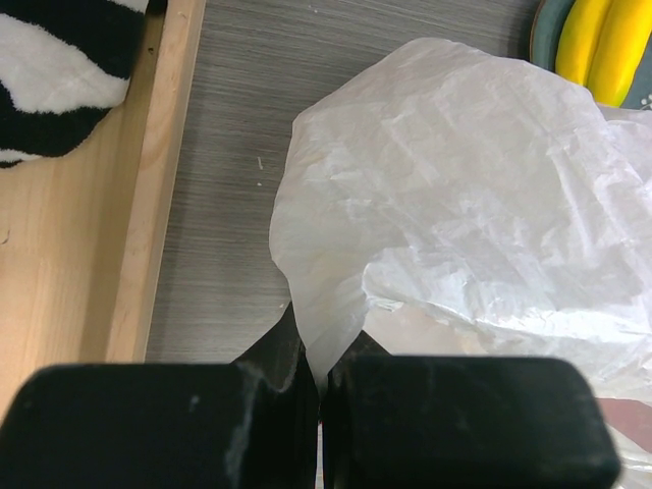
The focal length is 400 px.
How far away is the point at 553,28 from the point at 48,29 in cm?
41.8

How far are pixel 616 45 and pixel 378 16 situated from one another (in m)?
0.207

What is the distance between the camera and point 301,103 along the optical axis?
13.34 inches

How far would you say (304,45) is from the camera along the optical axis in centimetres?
34.1

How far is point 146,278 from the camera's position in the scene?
0.259m

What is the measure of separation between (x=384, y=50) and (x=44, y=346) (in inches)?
14.31

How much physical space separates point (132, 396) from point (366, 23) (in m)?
0.391

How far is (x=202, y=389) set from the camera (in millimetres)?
33

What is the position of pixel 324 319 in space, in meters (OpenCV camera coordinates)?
(-0.001, 0.019, 0.106)

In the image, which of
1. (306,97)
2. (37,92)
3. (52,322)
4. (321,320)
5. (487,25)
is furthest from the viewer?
(487,25)

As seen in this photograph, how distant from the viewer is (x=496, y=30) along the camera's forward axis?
1.286ft

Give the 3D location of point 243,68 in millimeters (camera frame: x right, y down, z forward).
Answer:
(-68, -147, 328)

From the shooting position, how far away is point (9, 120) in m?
0.217

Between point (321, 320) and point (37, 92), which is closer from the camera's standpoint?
point (321, 320)

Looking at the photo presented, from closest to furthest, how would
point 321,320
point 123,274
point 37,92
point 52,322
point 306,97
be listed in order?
point 321,320 → point 37,92 → point 123,274 → point 52,322 → point 306,97

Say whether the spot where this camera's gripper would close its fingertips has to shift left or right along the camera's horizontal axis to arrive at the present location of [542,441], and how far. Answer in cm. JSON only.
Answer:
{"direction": "right", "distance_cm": 2.0}

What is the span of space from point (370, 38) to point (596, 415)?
0.383 metres

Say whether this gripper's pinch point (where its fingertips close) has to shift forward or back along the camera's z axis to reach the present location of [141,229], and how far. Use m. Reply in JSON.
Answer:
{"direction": "forward", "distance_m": 0.107}

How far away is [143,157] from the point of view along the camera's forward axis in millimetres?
258

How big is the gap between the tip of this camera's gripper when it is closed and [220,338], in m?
0.193

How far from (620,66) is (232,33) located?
33.2 cm

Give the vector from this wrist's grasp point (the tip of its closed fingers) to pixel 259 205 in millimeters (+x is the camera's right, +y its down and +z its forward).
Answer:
(-52, -52, 178)

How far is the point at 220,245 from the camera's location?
31.9cm

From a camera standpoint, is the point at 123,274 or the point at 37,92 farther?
the point at 123,274

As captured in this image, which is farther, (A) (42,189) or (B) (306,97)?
(B) (306,97)

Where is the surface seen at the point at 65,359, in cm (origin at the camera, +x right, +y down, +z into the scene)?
(-18.7, 8.1, 28.4)

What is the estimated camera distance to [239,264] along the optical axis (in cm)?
32.2
